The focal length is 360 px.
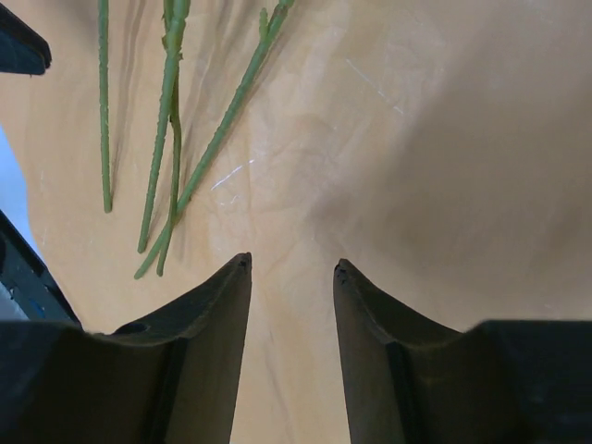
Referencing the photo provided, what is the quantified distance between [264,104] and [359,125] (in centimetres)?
5.1

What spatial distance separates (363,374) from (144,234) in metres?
0.23

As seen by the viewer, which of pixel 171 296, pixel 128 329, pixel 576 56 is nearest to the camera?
pixel 128 329

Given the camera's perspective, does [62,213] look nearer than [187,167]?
No

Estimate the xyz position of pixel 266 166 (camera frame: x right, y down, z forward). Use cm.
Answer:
(-1.6, -2.9, 18.7)

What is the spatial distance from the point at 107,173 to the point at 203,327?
0.23 metres

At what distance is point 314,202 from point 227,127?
0.203 ft

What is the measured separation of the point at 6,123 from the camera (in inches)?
13.42

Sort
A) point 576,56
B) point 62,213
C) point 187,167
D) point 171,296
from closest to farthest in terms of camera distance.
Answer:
point 576,56
point 187,167
point 171,296
point 62,213

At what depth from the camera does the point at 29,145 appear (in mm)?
329

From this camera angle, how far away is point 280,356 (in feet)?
0.75

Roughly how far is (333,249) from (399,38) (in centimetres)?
9.7

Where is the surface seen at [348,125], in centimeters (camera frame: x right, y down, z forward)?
(2.2, -4.2, 15.6)

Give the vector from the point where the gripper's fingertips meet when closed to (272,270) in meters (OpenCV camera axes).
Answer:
(-0.012, 0.010, 0.060)

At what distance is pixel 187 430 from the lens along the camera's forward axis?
2.85 inches

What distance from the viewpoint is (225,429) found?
10.0 cm

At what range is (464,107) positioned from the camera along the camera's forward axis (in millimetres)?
130

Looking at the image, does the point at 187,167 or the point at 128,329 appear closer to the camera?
the point at 128,329

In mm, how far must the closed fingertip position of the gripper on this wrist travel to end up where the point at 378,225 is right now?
45

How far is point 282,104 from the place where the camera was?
0.17 m

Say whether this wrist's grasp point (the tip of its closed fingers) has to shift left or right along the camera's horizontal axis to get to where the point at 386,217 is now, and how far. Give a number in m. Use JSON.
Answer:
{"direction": "right", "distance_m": 0.042}

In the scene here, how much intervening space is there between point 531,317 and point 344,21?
0.14 metres

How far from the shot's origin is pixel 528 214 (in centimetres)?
12.9

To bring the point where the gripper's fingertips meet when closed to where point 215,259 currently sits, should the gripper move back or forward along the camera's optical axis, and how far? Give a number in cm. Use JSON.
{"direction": "forward", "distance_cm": 8.5}

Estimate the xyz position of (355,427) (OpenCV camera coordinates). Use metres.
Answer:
(0.015, 0.055, 0.095)

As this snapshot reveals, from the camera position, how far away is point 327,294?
0.630ft

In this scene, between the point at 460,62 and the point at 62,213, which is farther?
the point at 62,213
